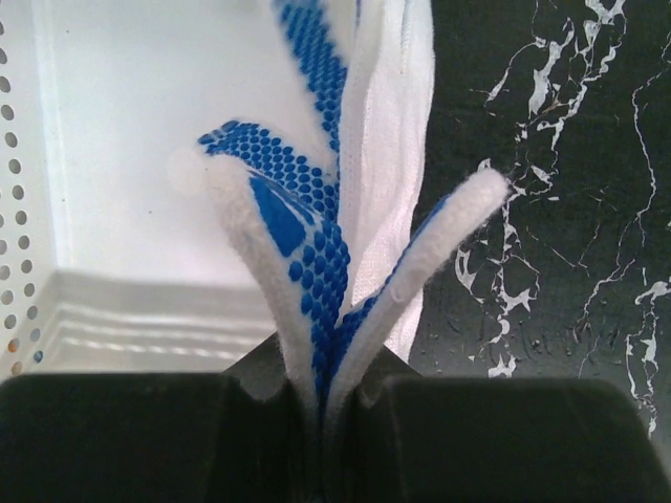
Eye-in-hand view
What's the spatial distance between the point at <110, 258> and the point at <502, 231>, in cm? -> around 25.0 cm
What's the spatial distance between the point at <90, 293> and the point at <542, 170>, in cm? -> around 29.9 cm
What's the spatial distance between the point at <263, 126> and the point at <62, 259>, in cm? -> around 16.6 cm
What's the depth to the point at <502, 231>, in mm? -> around 245 mm
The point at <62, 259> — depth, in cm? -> around 27.6 cm
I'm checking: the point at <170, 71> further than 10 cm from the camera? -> yes
